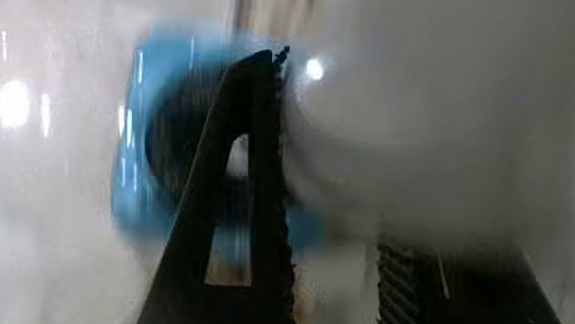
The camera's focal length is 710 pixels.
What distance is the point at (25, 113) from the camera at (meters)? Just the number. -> 0.475
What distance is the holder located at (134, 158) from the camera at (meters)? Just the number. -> 0.327
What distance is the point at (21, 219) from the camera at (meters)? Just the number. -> 0.478
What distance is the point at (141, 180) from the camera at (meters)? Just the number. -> 0.321
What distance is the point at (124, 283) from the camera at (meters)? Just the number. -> 0.498
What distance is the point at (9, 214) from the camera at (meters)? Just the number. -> 0.475
